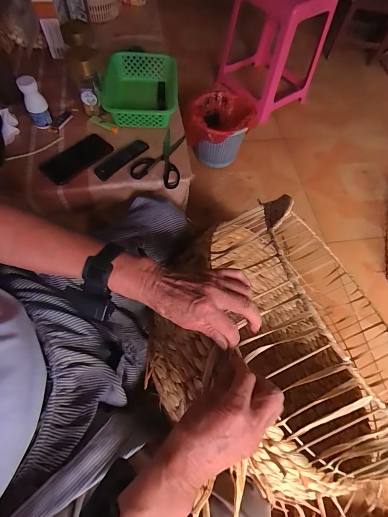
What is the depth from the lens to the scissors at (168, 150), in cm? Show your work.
Edges: (184, 134), (167, 189)
Real span parallel to the image plane ≈ 14.1 cm
Span in the image = √((184 − 167)² + (189 − 134)²) = 58 px
Focal length ≈ 280 px
Depth = focal length × real span ÷ span in the image = 280 × 14.1 ÷ 58 = 68.1 cm
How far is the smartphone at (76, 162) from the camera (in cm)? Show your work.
Edges: (46, 177), (107, 142)
Real span parallel to the image plane ≈ 16.6 cm
Span in the image = √((107 − 46)² + (177 − 142)²) = 70 px
Depth = focal length × real span ÷ span in the image = 280 × 16.6 ÷ 70 = 66.4 cm
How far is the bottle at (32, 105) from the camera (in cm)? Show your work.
Edges: (22, 75), (47, 129)
Real span parallel to the image plane ≈ 13.9 cm
Span in the image = √((47 − 22)² + (129 − 75)²) = 60 px
Depth = focal length × real span ÷ span in the image = 280 × 13.9 ÷ 60 = 64.9 cm
